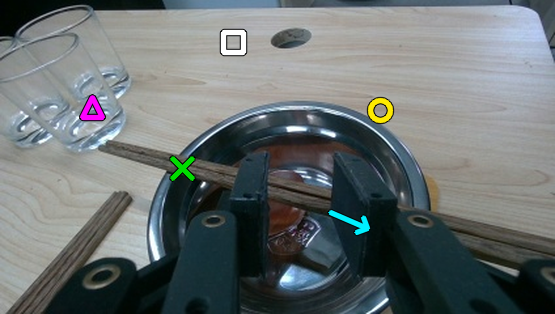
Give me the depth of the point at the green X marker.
157 mm.
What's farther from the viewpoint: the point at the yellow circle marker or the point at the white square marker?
The point at the white square marker.
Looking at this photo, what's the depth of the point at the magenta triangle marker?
252 mm.
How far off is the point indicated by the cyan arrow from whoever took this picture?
73 mm.
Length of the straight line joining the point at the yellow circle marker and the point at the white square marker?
220 mm.
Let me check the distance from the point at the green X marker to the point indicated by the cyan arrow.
113 mm.
